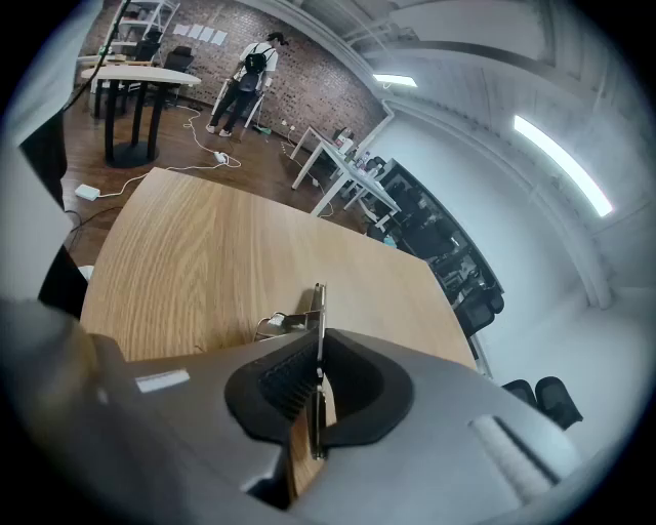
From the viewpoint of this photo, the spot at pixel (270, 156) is 1.94 m away.
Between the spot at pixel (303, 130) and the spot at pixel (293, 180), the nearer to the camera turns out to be the spot at pixel (293, 180).
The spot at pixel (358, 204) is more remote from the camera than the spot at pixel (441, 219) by 1.79 m.
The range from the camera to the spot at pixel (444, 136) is 1.80 m.
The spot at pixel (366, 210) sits 2.87 m from the camera.
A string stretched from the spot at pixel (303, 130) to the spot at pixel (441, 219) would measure 3.35 m.
